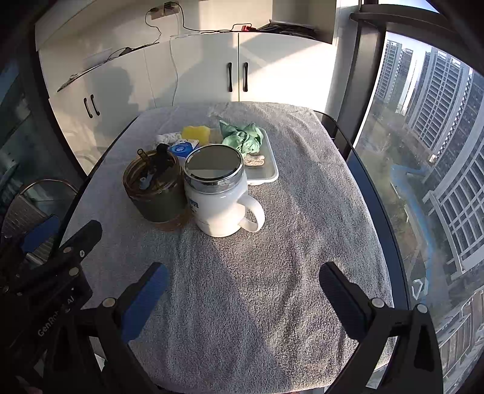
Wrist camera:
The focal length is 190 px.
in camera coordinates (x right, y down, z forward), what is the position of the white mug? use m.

(-0.028, -0.014, 0.220)

